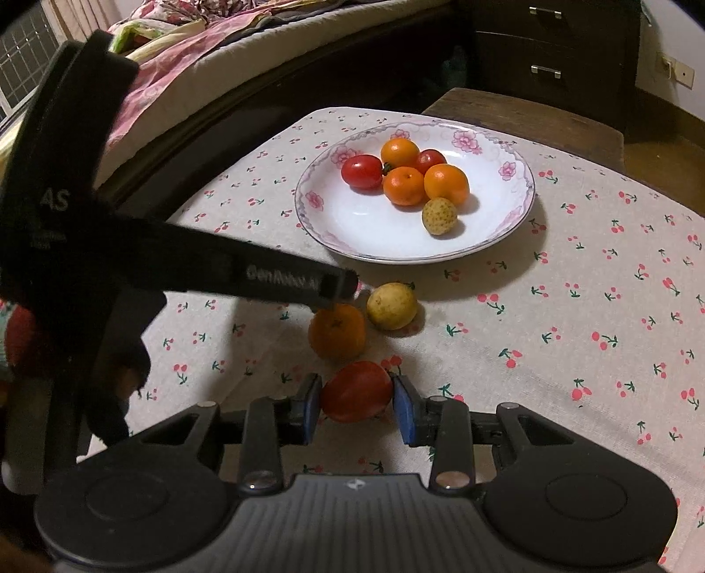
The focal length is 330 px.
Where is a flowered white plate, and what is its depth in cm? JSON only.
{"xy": [520, 203], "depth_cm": 20.0}
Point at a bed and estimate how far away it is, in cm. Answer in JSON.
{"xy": [212, 49], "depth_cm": 30.7}
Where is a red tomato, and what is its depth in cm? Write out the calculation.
Location: (356, 391)
Edges: (324, 413), (388, 373)
Size in pixels = sqrt((388 - 324)**2 + (413 - 373)**2) = 75 px
True size ~ 3.3 cm
Depth = focal length * true size / size in pixels = 330 * 3.3 / 75 = 14.5 cm
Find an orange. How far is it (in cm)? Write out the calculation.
Location: (337, 331)
Edges: (308, 333), (366, 333)
Size in pixels = 366 - 308 = 58 px
True size ~ 3.4 cm
Depth = focal length * true size / size in pixels = 330 * 3.4 / 58 = 19.3 cm
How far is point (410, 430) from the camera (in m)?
0.100
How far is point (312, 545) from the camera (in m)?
0.041
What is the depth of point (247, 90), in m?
0.376
